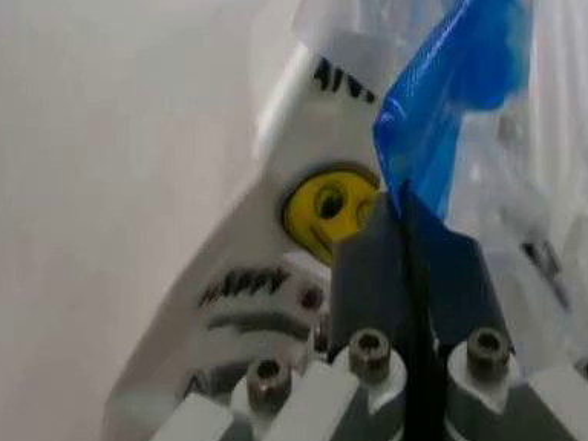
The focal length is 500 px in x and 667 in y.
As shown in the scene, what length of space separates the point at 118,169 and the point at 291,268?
0.136 metres

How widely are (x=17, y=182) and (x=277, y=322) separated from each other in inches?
7.66

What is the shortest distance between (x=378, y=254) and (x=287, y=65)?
16.7 cm

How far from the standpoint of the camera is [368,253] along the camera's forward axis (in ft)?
0.380

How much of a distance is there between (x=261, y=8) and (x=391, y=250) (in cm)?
25.4

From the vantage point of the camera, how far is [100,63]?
1.086ft

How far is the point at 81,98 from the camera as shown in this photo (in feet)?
1.099

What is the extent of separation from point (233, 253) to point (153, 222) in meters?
0.058

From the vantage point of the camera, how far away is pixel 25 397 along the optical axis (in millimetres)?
388

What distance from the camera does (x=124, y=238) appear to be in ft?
1.207

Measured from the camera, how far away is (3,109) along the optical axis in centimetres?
32.8

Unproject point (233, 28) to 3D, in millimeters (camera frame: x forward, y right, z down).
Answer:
(340, -39, -97)

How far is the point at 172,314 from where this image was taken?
1.129 ft

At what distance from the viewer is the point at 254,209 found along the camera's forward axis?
0.365m

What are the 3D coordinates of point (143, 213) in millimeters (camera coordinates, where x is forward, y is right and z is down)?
(365, -104, -4)

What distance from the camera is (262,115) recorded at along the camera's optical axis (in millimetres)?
264

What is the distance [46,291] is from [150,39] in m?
0.153

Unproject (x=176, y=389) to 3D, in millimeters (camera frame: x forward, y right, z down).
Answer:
(369, -82, 91)
